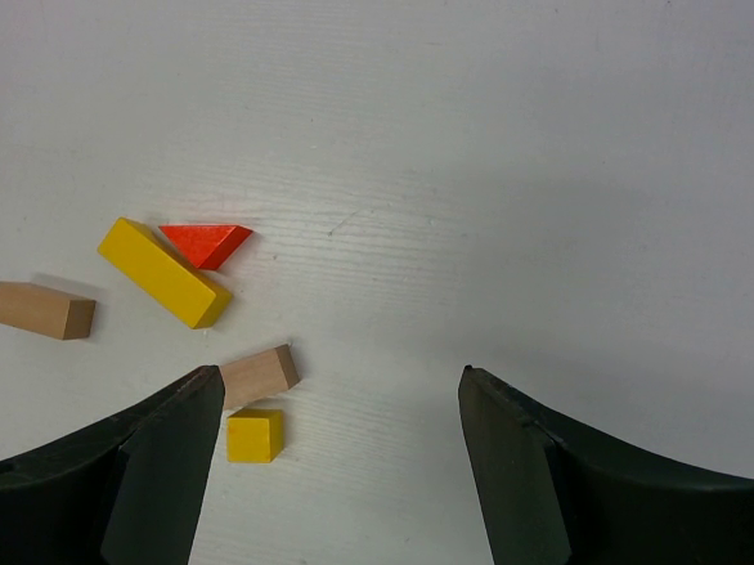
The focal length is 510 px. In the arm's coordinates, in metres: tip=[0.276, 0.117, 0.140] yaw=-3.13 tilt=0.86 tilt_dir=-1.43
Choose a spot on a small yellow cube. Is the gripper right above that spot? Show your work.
Small yellow cube: at (254, 434)
Where the gripper would land: (378, 342)
Error right in the image ~ -0.067 m
Error up in the image ~ -0.048 m
Image right, in the arm's axes = (cos(yaw), sin(yaw)) = (cos(-3.13), sin(-3.13)) = (-1.000, -0.012)
Image up, in the arm's axes = (-sin(yaw), cos(yaw)) = (0.012, -1.000)
Move = error right * image right + error up * image up = -0.067 * (-1.000, -0.012) + (-0.048) * (0.012, -1.000) = (0.066, 0.049) m
Target = tip + move = (0.276, 0.117) + (0.066, 0.049) = (0.342, 0.166) m
Length of the move = sqrt(0.066**2 + 0.049**2) = 0.082 m
Lined up (within 0.02 m)? 0.082 >= 0.02, so no
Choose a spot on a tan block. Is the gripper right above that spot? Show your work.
Tan block: at (259, 376)
Where the gripper would land: (378, 342)
Error right in the image ~ -0.063 m
Error up in the image ~ -0.017 m
Image right, in the arm's axes = (cos(yaw), sin(yaw)) = (cos(-3.13), sin(-3.13)) = (-1.000, -0.012)
Image up, in the arm's axes = (-sin(yaw), cos(yaw)) = (0.012, -1.000)
Move = error right * image right + error up * image up = -0.063 * (-1.000, -0.012) + (-0.017) * (0.012, -1.000) = (0.063, 0.018) m
Target = tip + move = (0.276, 0.117) + (0.063, 0.018) = (0.339, 0.135) m
Length of the move = sqrt(0.063**2 + 0.018**2) = 0.066 m
Lined up (within 0.02 m)? 0.066 >= 0.02, so no
